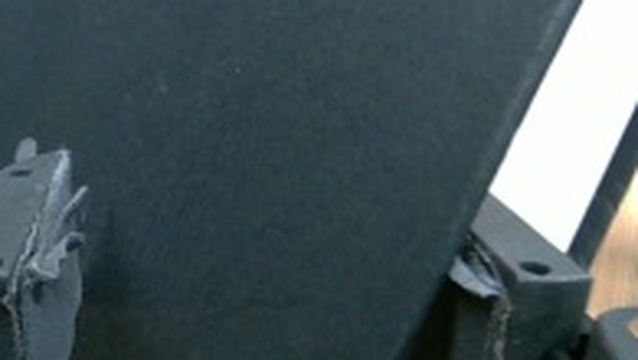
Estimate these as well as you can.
Query: For this image, determine the depth of point (459, 1). Use m. A rough figure will do. Number only.
Result: 0.09
Query: I'd like the distance from the camera to point (175, 263). Use m. A rough figure will do. Number only.
Result: 0.10
Query: Does the camera see point (80, 227) at a greater distance than point (548, 47)?
Result: yep
Query: What's the camera depth reading for point (525, 227) (m)? A rough figure will do. Number only.
Result: 0.09
Query: depth of point (364, 355)
Use m. A rough figure will do. Number only.
Result: 0.08
Query: is the camera less than 0.045 m away from point (211, 342)
Result: nope
